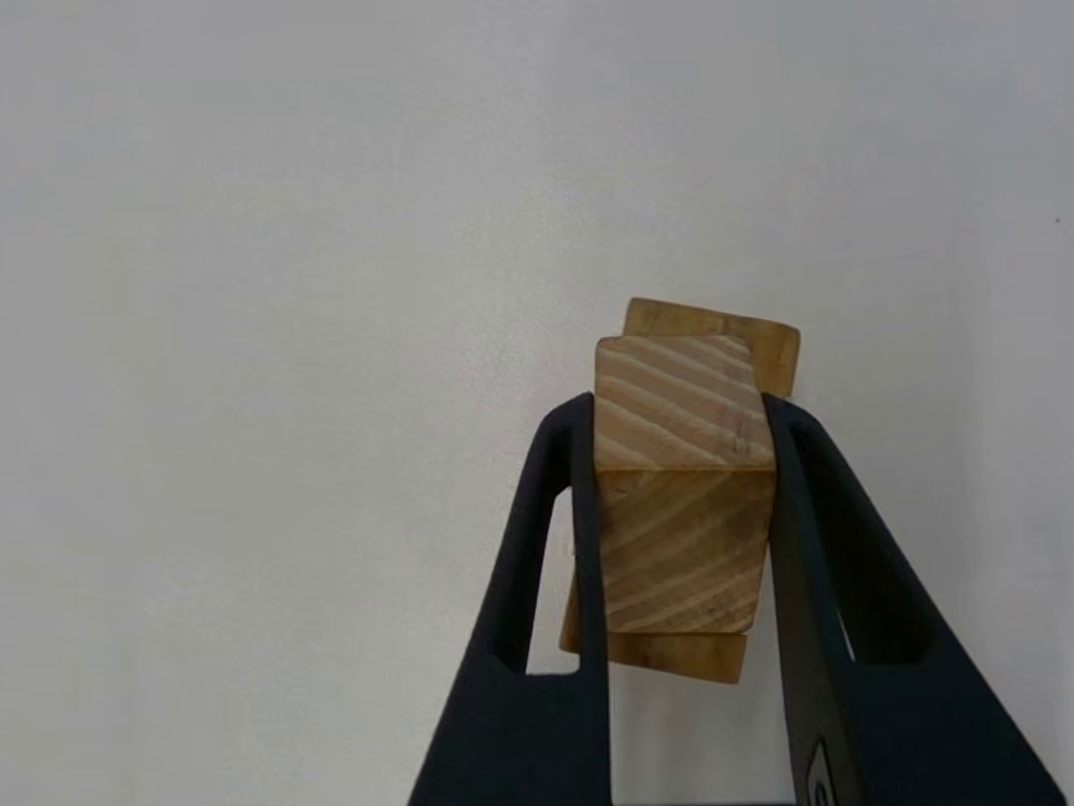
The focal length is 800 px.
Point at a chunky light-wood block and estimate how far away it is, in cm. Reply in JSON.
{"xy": [682, 444], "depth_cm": 11.6}
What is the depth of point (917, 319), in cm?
18.0
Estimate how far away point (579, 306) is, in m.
0.18
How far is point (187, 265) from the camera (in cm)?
17.9
